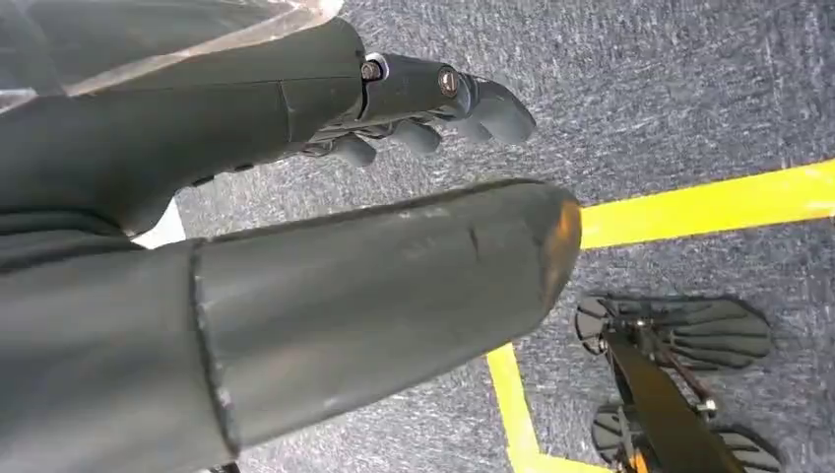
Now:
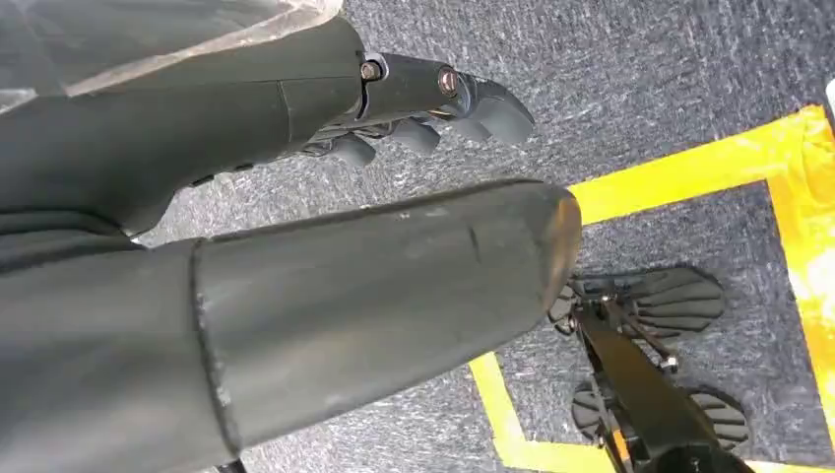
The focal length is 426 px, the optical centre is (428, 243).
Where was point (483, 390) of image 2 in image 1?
[502, 398]
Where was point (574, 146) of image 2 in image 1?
[624, 160]
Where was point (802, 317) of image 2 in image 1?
out of view
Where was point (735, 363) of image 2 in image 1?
[775, 406]
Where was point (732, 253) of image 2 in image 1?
[786, 291]
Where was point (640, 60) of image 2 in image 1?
[707, 76]
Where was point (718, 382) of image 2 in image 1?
[753, 424]
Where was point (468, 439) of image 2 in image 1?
[481, 443]
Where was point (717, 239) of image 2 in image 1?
[770, 275]
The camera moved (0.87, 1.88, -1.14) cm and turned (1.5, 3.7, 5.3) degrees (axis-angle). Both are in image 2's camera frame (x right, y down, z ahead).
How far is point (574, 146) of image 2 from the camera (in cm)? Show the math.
Same point in image 1: (624, 160)
Lens distortion: small
Corrected for the turn = (624, 160) rotated by (-1.5, -3.7, -5.3) degrees = (583, 158)
Disparity in y = 158 - 146 = 12 px
Pixels from centre = 158 - 243 = -85 px
Depth = (focal length * move down - pixels from centre * move ahead) / disparity = (426 * 1.88 - (-85) * (-1.14)) / 12 = (800.88 - 96.9) / 12 = 703.98 / 12 = 58.7 cm
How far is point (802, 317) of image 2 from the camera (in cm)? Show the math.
Same point in image 1: out of view, so can't triangulate
Estimated depth ≈ 50.3 cm
